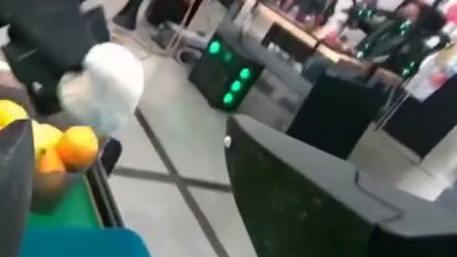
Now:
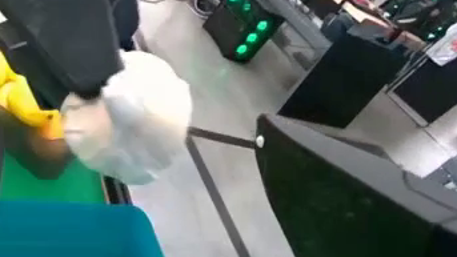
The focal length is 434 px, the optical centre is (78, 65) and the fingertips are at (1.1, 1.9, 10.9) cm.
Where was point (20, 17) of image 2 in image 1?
[27, 26]
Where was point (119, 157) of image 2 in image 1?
[98, 108]
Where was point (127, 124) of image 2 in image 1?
[101, 80]
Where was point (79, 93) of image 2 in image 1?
[70, 70]
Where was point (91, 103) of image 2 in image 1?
[78, 74]
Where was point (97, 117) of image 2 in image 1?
[83, 82]
